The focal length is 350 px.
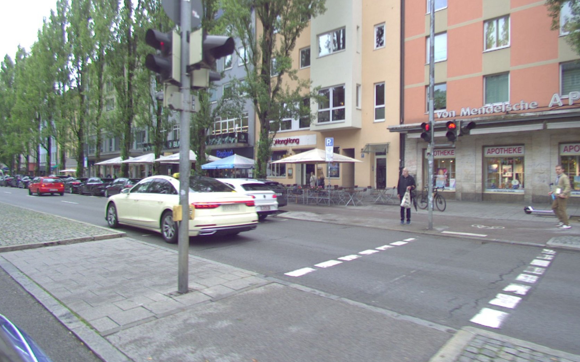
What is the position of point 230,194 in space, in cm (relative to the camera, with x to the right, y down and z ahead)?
(-122, 27, 722)

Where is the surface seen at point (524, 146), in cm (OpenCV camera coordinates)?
(1172, -167, 1702)

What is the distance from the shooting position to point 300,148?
27.2 meters

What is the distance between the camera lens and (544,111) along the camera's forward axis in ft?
48.2

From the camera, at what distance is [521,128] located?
15738 mm

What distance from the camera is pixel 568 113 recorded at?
14.2m

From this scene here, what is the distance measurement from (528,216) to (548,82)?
7.61 meters

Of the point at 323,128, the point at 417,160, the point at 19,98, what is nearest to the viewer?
the point at 417,160

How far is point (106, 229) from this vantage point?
978 centimetres

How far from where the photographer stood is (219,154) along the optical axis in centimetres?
3415

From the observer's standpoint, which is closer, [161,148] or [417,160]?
[417,160]

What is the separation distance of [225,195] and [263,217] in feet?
2.95

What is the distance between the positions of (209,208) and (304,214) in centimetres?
805

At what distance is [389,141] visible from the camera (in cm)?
2188

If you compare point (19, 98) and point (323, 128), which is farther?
point (19, 98)

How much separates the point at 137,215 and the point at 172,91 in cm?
542

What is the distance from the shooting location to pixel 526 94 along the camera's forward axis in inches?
653

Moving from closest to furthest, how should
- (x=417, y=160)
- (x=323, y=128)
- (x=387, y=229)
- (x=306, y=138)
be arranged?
(x=387, y=229), (x=417, y=160), (x=323, y=128), (x=306, y=138)

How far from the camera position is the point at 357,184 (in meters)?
23.6

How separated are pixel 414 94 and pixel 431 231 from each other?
12.9 metres

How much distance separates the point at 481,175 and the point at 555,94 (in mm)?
5110

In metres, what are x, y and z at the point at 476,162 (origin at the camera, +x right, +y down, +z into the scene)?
(10.01, -0.95, 18.38)

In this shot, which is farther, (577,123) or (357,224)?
(577,123)
